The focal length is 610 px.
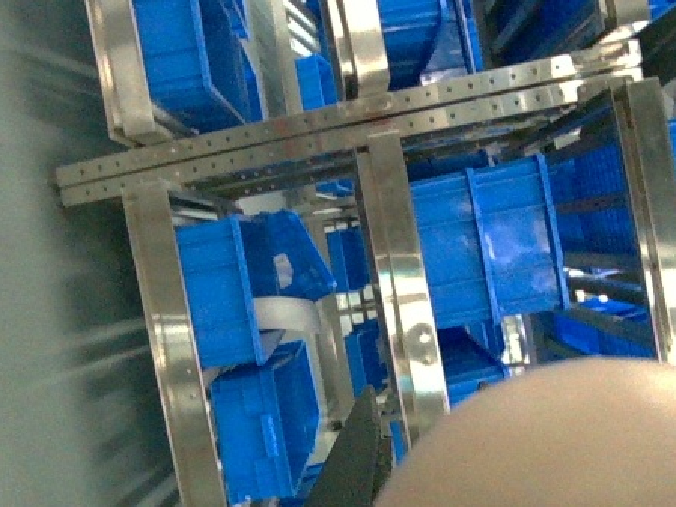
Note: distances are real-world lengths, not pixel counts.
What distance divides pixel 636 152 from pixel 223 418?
1115mm

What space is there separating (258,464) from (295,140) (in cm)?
78.7

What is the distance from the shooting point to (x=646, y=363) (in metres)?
0.076

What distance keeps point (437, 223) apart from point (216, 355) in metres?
0.586

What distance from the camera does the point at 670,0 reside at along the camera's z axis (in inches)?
50.72

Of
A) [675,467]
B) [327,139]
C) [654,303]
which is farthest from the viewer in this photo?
[327,139]

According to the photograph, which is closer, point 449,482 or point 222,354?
point 449,482

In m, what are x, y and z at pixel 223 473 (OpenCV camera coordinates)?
(-0.273, 0.529, 1.469)

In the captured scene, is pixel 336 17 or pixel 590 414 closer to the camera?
pixel 590 414

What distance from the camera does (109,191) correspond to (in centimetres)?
156.1

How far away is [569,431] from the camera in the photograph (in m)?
0.069

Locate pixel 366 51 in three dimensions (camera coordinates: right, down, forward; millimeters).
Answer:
(63, -434, 1298)

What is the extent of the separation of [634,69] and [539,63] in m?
0.212

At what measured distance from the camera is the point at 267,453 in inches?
57.83

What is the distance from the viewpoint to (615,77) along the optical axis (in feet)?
4.186

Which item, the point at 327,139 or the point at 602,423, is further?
the point at 327,139

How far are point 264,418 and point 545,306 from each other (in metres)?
0.715

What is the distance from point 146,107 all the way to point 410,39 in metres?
0.620

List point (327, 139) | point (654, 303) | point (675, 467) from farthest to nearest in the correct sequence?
1. point (327, 139)
2. point (654, 303)
3. point (675, 467)

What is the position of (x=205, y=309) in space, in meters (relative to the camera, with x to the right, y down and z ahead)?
(-0.301, 0.128, 1.406)

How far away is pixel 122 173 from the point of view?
1554 mm

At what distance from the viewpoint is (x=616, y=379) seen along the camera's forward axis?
7.2cm

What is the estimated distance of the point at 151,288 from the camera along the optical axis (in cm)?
139.5
